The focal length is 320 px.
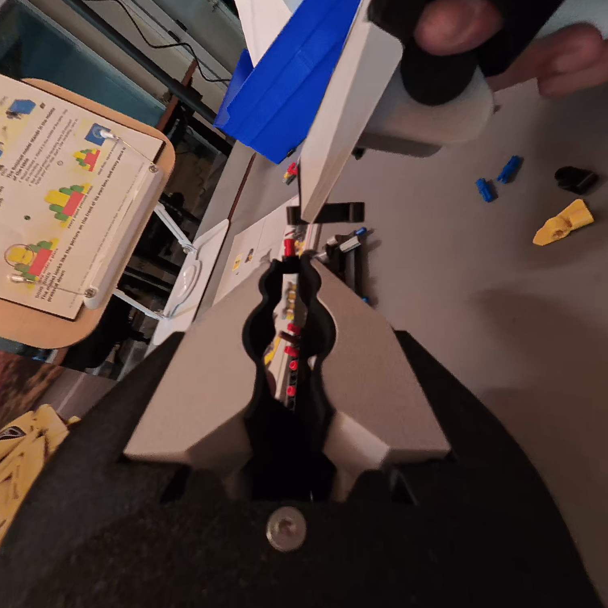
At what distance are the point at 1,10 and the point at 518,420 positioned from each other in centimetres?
510.8

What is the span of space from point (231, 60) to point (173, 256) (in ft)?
11.838

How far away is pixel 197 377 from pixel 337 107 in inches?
3.83

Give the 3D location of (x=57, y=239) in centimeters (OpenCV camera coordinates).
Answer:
(-31.2, -8.2, 39.6)

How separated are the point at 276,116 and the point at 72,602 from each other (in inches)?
18.14

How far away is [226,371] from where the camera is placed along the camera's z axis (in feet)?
0.267

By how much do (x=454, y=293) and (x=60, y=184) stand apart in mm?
489

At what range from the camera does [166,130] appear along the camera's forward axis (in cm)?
187.4

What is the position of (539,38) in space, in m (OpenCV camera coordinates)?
(0.091, -0.103, 0.129)

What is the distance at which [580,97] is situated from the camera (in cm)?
17.4

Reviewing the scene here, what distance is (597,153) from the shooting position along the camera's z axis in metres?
0.157

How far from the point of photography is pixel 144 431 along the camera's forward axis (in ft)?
0.219

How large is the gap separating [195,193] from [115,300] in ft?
8.710

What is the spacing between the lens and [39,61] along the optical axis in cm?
331.3

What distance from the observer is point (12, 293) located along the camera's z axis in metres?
0.370

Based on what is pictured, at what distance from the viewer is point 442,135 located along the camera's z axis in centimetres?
12.1

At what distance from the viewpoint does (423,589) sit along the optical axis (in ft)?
0.146

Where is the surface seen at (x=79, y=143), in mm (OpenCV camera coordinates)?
(-311, -221, 433)
